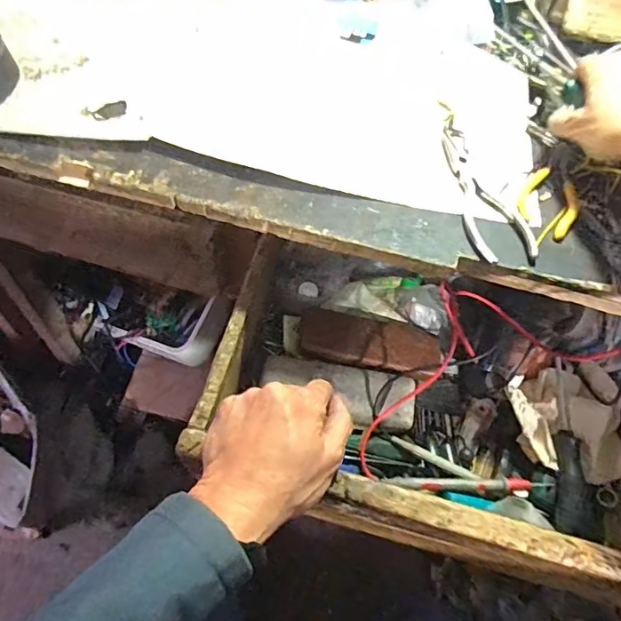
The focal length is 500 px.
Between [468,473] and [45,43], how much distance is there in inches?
25.06

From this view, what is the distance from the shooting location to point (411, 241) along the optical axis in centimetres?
41.9

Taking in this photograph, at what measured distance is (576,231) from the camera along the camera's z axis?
0.440m

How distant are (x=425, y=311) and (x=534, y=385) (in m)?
0.127

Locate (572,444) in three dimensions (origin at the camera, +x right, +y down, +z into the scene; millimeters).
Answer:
(234, 116, 486)

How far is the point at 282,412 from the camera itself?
38.4cm

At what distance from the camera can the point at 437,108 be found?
0.511 metres

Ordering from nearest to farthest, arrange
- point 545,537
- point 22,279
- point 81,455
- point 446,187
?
point 545,537 → point 446,187 → point 22,279 → point 81,455

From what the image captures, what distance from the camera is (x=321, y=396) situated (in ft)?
1.318

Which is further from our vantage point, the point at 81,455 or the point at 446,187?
the point at 81,455

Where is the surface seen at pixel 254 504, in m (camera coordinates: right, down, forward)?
(-0.039, 0.128, 0.359)

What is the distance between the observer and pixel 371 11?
0.561 meters

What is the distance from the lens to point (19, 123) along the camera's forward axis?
0.464m

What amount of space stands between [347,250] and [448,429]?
9.21 inches

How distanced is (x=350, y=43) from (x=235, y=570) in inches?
20.81

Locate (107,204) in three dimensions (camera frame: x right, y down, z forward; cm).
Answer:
(-21.4, -11.3, 50.7)

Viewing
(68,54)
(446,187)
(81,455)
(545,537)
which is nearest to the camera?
(545,537)

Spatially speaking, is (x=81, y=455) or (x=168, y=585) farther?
(x=81, y=455)

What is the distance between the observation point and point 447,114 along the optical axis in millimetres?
506

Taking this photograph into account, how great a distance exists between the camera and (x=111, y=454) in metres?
1.078

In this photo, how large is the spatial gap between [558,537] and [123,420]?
35.35 inches

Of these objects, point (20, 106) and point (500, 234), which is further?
point (20, 106)

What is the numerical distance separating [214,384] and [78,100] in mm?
318
